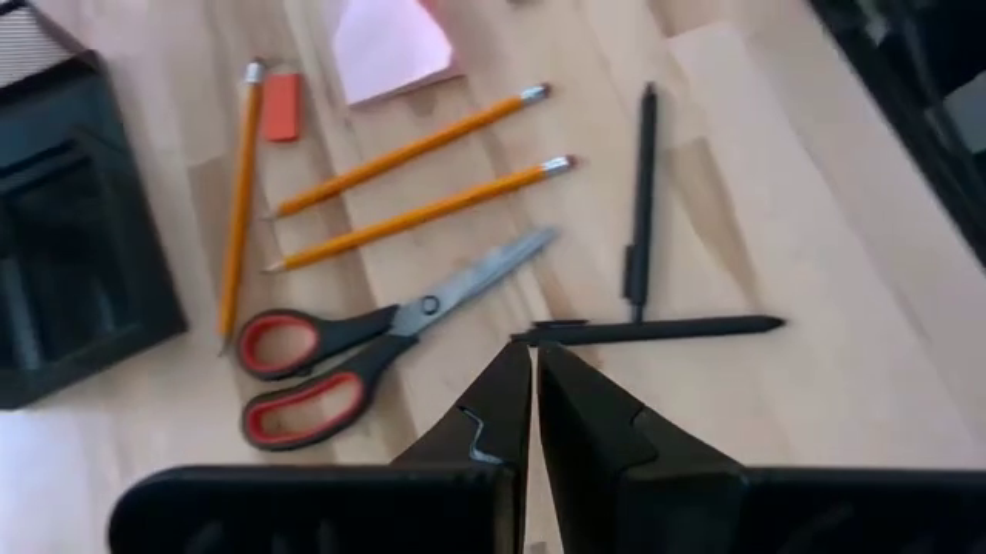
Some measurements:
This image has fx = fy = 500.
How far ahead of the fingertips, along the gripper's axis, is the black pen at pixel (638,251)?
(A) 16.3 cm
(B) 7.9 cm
(A)
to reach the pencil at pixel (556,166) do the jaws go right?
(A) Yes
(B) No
(A)
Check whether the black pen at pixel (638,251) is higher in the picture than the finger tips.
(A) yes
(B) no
(A)
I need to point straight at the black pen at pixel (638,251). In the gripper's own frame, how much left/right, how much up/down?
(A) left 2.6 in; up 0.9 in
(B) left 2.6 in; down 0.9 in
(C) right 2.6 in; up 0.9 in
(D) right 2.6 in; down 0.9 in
(D)
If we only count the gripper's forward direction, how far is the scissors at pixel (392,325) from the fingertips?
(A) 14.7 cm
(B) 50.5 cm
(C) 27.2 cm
(A)
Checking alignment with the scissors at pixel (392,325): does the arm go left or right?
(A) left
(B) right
(A)
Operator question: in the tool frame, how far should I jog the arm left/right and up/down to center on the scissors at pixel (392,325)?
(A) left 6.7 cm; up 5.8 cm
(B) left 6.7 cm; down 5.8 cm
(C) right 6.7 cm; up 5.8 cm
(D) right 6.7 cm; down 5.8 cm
(B)
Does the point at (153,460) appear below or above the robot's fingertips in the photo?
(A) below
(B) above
(A)
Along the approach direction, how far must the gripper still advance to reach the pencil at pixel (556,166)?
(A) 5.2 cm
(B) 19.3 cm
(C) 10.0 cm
(B)
